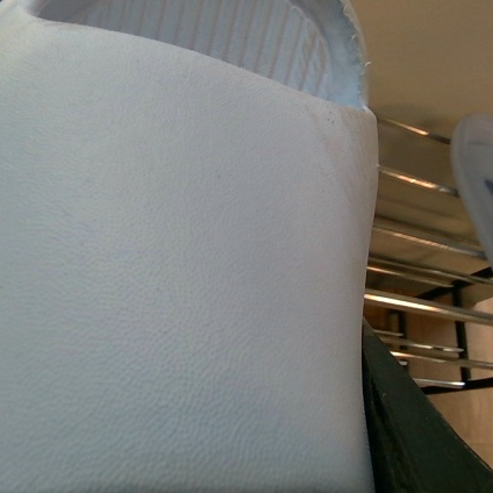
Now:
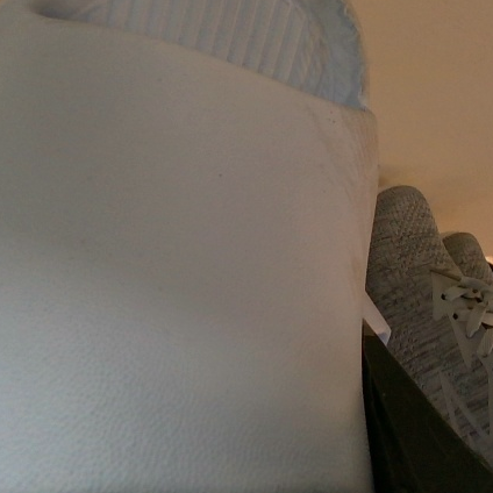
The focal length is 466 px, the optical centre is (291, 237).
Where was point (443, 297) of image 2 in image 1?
out of view
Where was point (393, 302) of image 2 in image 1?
out of view
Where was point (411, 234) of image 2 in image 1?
out of view
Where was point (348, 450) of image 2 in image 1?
on the gripper
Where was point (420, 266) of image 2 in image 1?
out of view
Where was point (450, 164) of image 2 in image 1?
out of view
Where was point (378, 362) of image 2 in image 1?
on the gripper
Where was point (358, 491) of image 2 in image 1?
on the gripper
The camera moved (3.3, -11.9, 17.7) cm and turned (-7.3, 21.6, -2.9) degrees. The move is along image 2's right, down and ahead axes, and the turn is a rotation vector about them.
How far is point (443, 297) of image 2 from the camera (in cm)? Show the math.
In image 1: out of view, so can't triangulate
Depth ~ 29.5 cm
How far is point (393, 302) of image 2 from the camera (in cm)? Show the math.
In image 1: out of view, so can't triangulate
Depth ~ 30.2 cm
